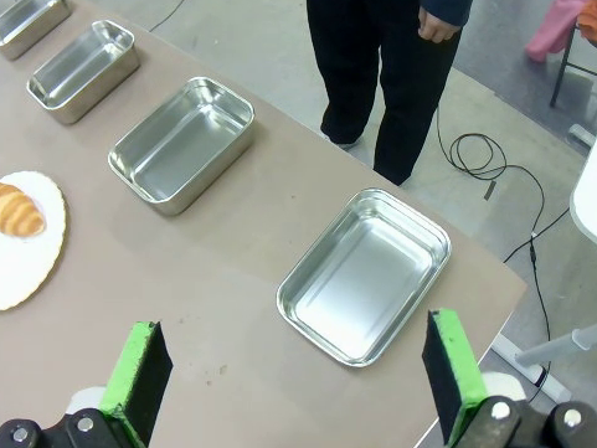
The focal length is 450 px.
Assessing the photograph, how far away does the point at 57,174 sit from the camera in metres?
0.62

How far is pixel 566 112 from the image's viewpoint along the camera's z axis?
1682 millimetres

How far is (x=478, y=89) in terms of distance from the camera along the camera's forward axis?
175.3 cm

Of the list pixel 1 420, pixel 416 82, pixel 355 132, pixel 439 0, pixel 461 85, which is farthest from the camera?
pixel 461 85

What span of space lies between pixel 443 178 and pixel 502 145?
30.6cm

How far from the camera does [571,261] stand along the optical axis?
1.41 m

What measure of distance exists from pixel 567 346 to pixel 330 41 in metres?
0.97

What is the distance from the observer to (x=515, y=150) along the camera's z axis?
161.7 cm

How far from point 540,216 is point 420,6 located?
41.03 inches

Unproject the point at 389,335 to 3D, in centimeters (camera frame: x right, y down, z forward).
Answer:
(10.1, 12.4, 48.3)

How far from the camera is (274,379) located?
47.9 cm

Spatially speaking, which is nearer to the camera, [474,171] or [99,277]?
[99,277]

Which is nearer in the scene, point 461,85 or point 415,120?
point 415,120

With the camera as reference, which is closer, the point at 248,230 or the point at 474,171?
the point at 248,230

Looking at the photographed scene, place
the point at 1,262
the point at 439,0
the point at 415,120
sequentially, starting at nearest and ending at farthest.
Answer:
the point at 1,262 → the point at 439,0 → the point at 415,120

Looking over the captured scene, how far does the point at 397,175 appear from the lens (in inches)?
56.90

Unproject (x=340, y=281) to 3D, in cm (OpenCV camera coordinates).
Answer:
(5.0, 6.7, 52.4)

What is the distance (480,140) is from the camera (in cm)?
164.8

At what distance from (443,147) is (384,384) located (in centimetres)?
134.7

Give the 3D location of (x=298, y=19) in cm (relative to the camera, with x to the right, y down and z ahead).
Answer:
(0.6, -96.8, 197.6)

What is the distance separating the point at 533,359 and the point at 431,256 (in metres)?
0.86

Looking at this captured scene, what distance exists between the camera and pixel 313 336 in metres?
0.47

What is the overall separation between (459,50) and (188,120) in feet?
5.42
